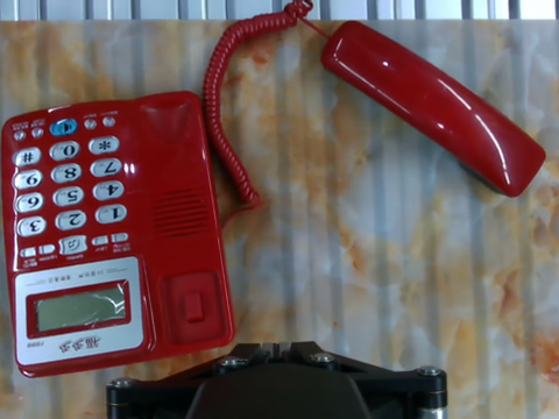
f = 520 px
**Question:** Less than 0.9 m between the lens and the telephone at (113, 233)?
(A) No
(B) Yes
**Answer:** (B)

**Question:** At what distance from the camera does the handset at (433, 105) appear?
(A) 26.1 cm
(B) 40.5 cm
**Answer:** (B)

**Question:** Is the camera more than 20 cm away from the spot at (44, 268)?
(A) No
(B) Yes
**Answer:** (B)

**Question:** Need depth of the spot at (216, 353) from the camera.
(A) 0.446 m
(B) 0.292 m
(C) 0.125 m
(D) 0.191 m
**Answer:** (A)

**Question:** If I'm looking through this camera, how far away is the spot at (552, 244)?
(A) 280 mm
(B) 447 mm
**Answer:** (B)

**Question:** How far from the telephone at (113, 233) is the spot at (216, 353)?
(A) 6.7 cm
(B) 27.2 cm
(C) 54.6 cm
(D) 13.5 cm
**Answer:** (D)

